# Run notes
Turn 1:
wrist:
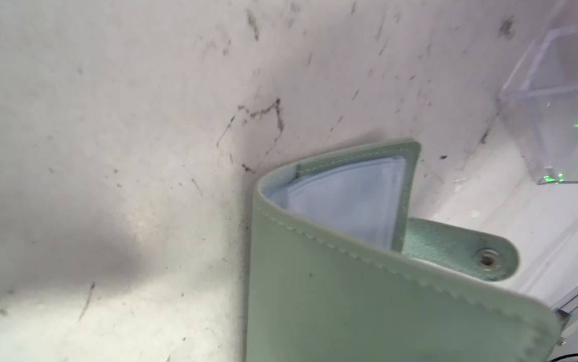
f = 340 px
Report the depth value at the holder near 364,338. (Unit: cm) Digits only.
9.6

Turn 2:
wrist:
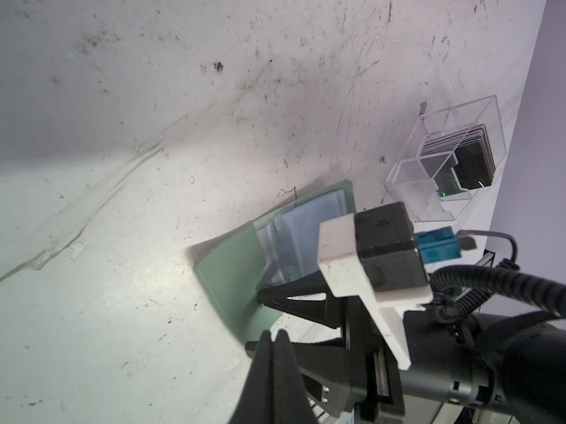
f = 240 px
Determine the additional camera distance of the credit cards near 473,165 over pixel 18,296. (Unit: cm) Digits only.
15.3

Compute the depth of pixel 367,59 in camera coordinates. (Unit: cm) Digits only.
21.3

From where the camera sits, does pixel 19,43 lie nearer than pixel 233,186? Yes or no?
Yes

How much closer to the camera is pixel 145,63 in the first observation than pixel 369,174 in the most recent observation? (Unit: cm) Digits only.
17.5

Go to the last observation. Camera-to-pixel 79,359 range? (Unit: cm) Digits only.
14.8

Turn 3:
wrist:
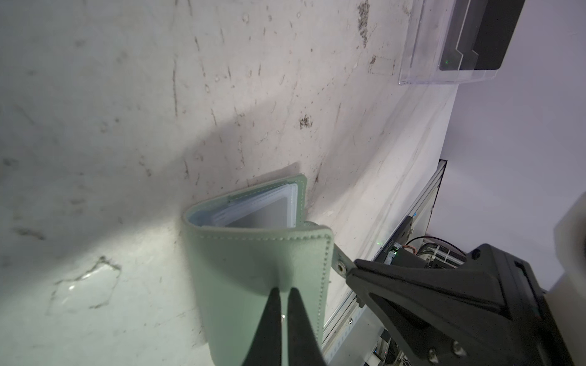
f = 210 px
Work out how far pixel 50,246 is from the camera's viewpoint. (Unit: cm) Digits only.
7.1

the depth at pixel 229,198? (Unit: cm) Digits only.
11.4

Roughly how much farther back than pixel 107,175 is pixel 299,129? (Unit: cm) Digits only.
6.0

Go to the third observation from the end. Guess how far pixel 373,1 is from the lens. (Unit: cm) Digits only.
11.9

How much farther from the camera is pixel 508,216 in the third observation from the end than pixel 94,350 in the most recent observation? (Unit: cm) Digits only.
15.0

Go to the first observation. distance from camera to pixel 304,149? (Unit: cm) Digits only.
12.1

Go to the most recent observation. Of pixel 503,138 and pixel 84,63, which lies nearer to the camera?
pixel 84,63

